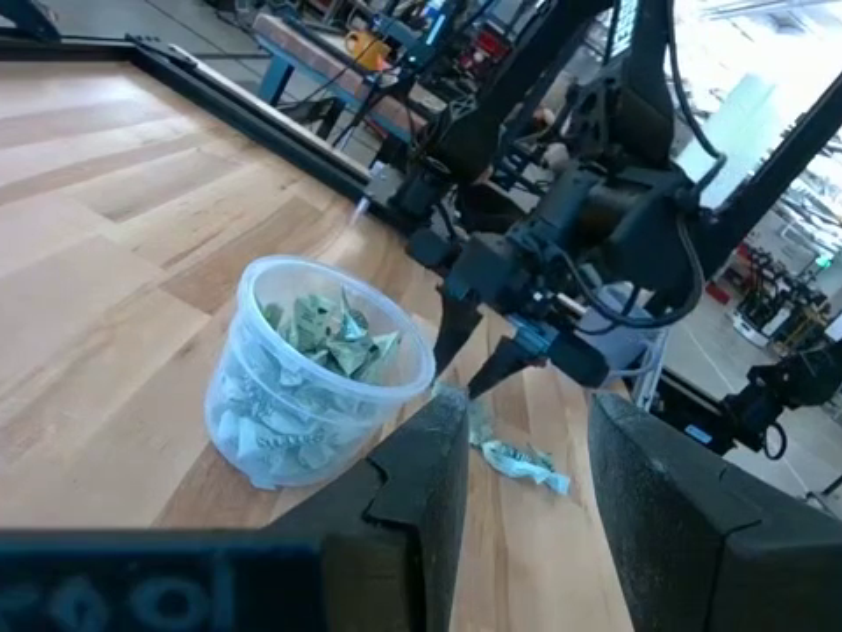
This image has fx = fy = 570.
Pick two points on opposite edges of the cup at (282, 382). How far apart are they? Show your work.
Physical size ~ 11.5 cm
Opposite edges: (217, 448), (374, 290)
Size in pixels = sqrt((374 - 217)**2 + (448 - 290)**2) = 223 px
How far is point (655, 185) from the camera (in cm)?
37.3
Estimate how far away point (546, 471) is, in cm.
44.6
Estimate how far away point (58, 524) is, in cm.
21.9
